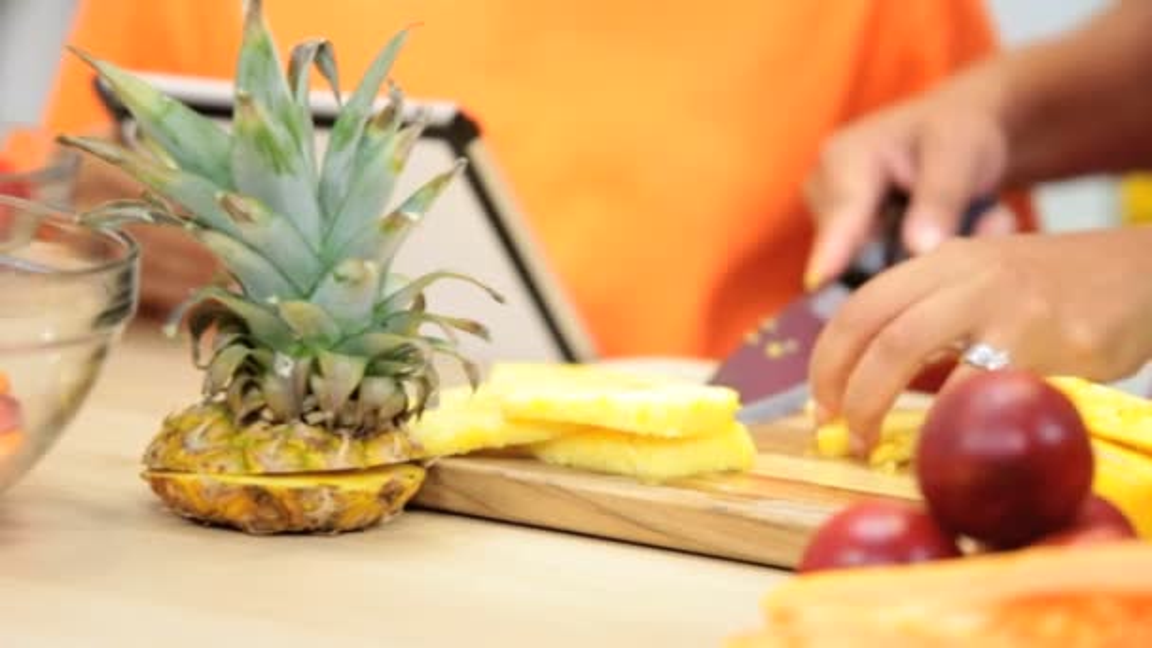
Let me check the distance from the tablet seen at column 450, row 232 to the knife seen at column 804, row 323.
1: 0.18m
2: 0.33m
1
how long the sliced pineapple seen at column 288, row 499 is?
1: 0.20m
2: 0.10m
2
between the tablet seen at column 450, row 232 and the pineapple chunk seen at column 612, row 400 which is further from camera
1: the pineapple chunk
2: the tablet
2
Depth to the knife seen at column 804, row 323, please.
1: 1.34m
2: 3.88m
3: 6.59m
4: 2.28m
1
The tablet seen at column 450, row 232 vs the pineapple chunk seen at column 612, row 400: which is larger in real life?
1: the pineapple chunk
2: the tablet
2
